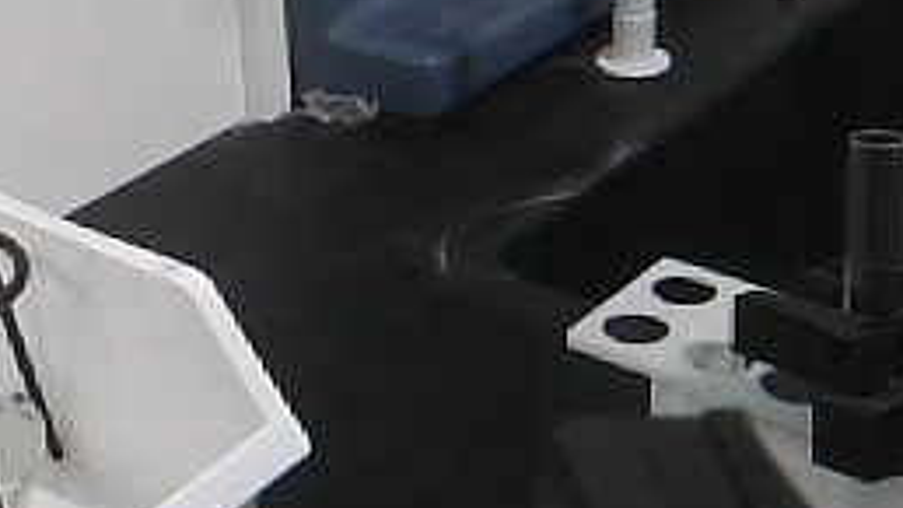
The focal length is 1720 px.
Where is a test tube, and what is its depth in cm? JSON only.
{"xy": [876, 218], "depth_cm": 55.4}
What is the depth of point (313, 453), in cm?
73.2
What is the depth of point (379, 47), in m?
0.998
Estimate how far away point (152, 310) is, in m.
0.664
